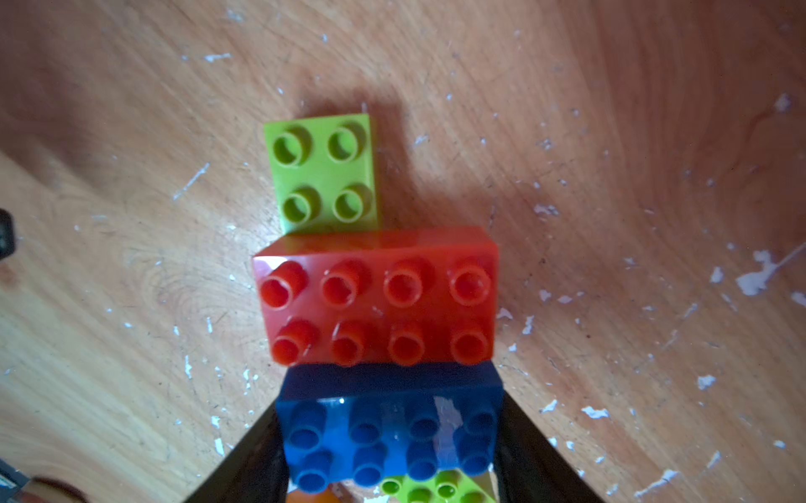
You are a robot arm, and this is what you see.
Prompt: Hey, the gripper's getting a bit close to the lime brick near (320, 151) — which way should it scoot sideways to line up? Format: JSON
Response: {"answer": "left"}

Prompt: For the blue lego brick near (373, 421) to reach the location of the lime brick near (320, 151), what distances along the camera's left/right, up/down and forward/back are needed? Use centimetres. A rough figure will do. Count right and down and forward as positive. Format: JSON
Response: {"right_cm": -2, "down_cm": -7, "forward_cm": 1}

